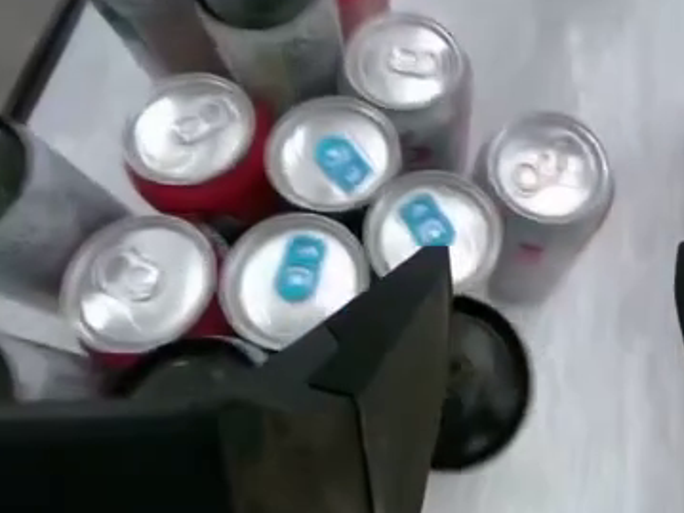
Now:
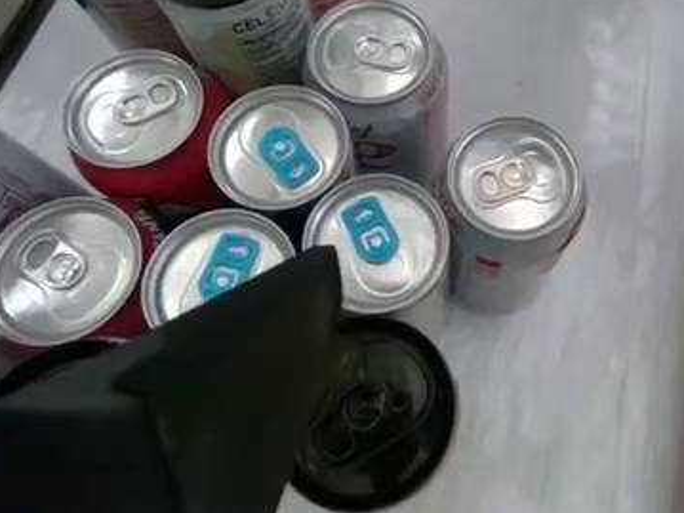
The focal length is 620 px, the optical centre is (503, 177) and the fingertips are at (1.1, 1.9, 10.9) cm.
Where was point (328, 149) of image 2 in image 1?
[378, 153]
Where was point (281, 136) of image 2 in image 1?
[333, 144]
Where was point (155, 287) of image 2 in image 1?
[234, 290]
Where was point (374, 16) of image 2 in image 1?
[404, 29]
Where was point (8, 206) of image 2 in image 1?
[80, 228]
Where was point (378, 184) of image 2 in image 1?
[428, 180]
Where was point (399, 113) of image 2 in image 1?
[434, 116]
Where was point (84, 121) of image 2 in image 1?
[142, 143]
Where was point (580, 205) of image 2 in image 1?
[609, 188]
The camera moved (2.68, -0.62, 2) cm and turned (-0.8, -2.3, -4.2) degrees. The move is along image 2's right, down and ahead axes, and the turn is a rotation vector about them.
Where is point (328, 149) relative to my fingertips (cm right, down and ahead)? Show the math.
In image 1: (378, 153)
Lens distortion: small
With the camera's turn undone = (378, 153) rotated by (0.8, 2.3, 4.2) degrees = (406, 136)
Parallax in x = 406 − 328 = 78 px
Pixels from centre = 406 − 503 = -97 px
Depth = (focal length × move right − pixels from centre × move ahead) ÷ parallax = (620 × 2.68 − (-97) × 2) ÷ 78 = (1661.6 − (-194)) ÷ 78 = 1855.6 ÷ 78 = 23.8 cm
Right of the camera = (x − centre x) × depth ÷ focal length = (328 − 503) × 23.8 ÷ 620 = -6.7 cm
Down from the camera = (y − centre y) × depth ÷ focal length = (149 − 177) × 23.8 ÷ 620 = -1.1 cm
Offset = (right, down, depth) − fingertips = (-6.7, -1.1, 23.8) − (1.1, 1.9, 10.9) = (-7.8, -3.0, 12.9) cm
Between the fingers? no
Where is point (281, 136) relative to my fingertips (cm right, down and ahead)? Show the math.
In image 1: (333, 144)
Lens distortion: small
With the camera's turn undone = (333, 144) rotated by (0.8, 2.3, 4.2) degrees = (362, 124)
Parallax in x = 362 − 281 = 81 px
Pixels from centre = 362 − 503 = -141 px
Depth = (focal length × move right − pixels from centre × move ahead) ÷ parallax = (620 × 2.68 − (-141) × 2) ÷ 81 = (1661.6 − (-282)) ÷ 81 = 1943.6 ÷ 81 = 24.0 cm
Right of the camera = (x − centre x) × depth ÷ focal length = (281 − 503) × 24.0 ÷ 620 = -8.6 cm
Down from the camera = (y − centre y) × depth ÷ focal length = (136 − 177) × 24.0 ÷ 620 = -1.6 cm
Offset = (right, down, depth) − fingertips = (-8.6, -1.6, 24.0) − (1.1, 1.9, 10.9) = (-9.7, -3.5, 13.1) cm
Between the fingers? no
